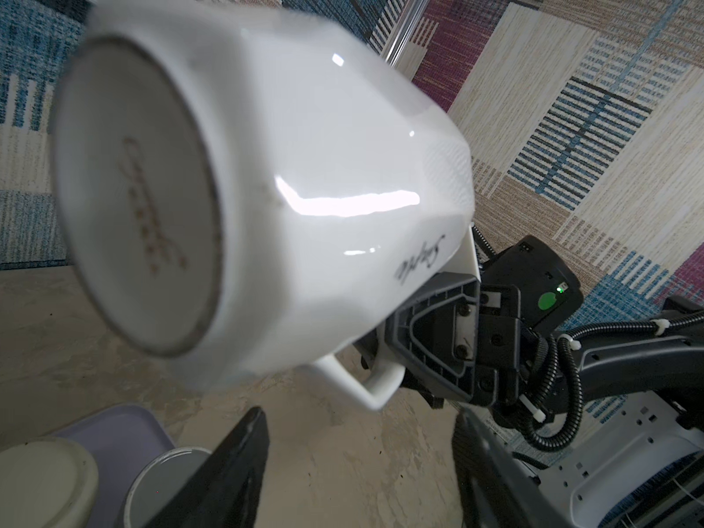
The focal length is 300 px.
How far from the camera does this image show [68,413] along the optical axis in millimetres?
344

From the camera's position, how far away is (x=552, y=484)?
0.400 m

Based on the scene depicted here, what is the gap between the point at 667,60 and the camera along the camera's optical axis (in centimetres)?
52.4

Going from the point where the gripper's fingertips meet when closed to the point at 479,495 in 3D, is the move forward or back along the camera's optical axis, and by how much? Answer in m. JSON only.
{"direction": "back", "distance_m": 0.024}

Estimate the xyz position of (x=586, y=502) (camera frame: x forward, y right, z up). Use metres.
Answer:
(0.371, 0.297, -0.281)

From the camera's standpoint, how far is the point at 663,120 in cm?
53.5

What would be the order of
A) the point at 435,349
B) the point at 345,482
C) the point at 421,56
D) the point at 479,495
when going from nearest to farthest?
the point at 479,495
the point at 435,349
the point at 345,482
the point at 421,56

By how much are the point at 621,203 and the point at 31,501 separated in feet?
2.918

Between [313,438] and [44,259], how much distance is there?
1.653ft

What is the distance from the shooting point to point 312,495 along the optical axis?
1.330 feet

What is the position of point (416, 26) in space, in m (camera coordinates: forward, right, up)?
(0.753, 0.170, 0.585)

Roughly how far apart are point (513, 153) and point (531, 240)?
0.532 metres

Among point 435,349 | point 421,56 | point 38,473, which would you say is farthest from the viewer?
point 421,56

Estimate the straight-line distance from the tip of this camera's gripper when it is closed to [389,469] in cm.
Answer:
48.8

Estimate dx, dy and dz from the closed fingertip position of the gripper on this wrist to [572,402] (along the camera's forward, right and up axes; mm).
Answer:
(139, 175, -56)

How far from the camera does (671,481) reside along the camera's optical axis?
1.914 feet

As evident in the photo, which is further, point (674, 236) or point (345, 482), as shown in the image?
point (674, 236)

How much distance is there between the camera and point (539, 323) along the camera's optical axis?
236mm

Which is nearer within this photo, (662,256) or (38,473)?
(38,473)

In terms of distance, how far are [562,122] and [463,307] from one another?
2.189 ft

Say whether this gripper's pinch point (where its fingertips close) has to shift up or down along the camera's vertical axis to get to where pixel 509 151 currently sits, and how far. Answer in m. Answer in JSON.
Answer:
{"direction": "up", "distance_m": 0.295}

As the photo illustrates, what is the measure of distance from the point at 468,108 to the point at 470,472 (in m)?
0.792

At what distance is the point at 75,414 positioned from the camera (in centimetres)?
34.7

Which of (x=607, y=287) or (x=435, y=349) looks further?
(x=607, y=287)

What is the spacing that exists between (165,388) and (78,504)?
0.203m

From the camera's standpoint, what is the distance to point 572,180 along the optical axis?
0.614m

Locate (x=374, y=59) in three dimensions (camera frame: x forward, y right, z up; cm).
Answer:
(6.5, 0.5, 4.3)
